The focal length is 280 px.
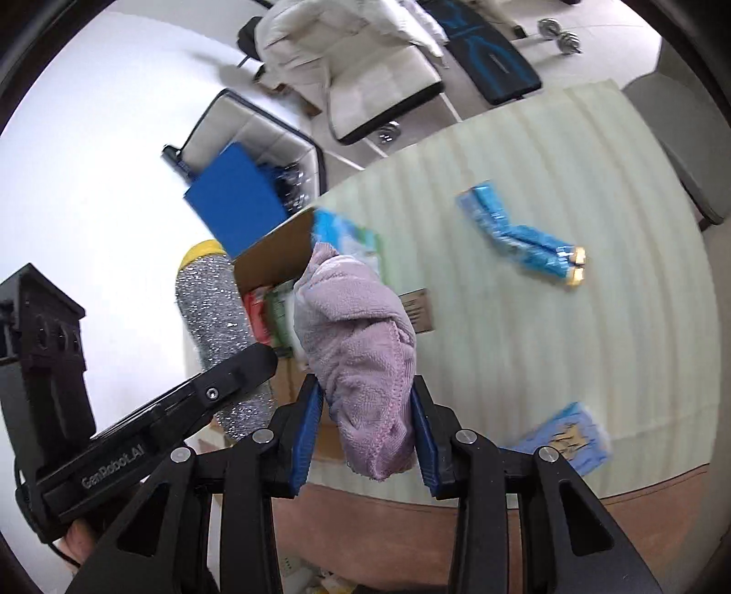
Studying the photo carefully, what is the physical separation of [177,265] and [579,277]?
107.6 cm

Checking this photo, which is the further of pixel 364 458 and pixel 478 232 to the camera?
pixel 478 232

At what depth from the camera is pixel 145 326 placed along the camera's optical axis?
70.5 cm

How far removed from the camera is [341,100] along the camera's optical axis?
83.1cm

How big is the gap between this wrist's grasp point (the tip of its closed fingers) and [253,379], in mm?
69

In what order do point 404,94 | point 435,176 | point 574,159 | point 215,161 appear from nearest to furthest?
point 574,159
point 435,176
point 404,94
point 215,161

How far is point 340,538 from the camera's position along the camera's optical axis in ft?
1.26

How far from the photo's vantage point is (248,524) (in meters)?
0.04

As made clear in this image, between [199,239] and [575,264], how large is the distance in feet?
3.65

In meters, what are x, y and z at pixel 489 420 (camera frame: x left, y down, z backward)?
(-0.136, 0.119, -0.266)

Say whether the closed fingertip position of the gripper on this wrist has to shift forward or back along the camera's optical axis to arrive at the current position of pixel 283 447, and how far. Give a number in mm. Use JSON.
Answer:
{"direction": "back", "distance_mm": 57}

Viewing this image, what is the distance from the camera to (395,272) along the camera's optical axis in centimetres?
34.4

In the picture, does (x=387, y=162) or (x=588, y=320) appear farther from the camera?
(x=387, y=162)

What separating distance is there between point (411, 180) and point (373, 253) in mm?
111

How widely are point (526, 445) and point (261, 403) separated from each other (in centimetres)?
24.5

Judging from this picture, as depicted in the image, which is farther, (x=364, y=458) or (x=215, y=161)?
(x=215, y=161)

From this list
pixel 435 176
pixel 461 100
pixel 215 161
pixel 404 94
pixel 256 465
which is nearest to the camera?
pixel 256 465

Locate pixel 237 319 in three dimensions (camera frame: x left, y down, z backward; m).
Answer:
(0.075, 0.006, -0.155)

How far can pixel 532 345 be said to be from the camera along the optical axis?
24.5 centimetres

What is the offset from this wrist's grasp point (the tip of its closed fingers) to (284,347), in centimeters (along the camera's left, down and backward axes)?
(12.1, 2.0, -28.3)

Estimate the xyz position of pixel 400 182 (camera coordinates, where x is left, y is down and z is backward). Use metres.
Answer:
(-0.048, -0.168, -0.343)

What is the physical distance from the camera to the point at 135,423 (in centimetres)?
9.2

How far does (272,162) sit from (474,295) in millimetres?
989

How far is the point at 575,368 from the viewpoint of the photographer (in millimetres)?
215

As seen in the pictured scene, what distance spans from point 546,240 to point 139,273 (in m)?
1.04

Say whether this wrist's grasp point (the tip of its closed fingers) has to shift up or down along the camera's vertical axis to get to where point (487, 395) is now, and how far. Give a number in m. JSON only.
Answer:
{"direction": "down", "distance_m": 0.055}

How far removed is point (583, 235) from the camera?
0.692ft
